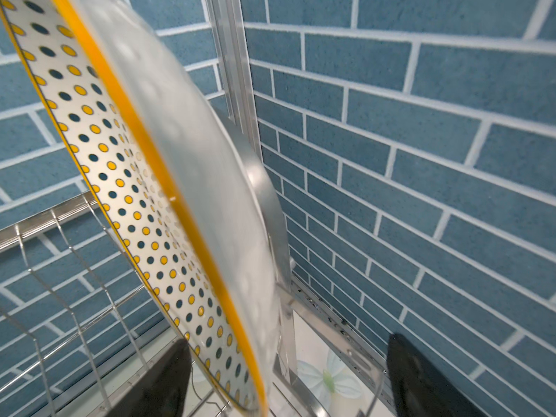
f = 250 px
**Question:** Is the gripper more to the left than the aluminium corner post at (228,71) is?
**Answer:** No

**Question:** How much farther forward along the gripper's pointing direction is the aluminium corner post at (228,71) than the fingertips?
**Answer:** About 35.4 cm along the axis.

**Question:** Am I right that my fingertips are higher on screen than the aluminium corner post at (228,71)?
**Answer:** No.

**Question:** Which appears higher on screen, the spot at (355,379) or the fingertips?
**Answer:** In the picture, the fingertips appear higher than the spot at (355,379).

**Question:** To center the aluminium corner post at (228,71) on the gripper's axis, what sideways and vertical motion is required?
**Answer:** Go 8.5 cm to the left and 8.7 cm up.

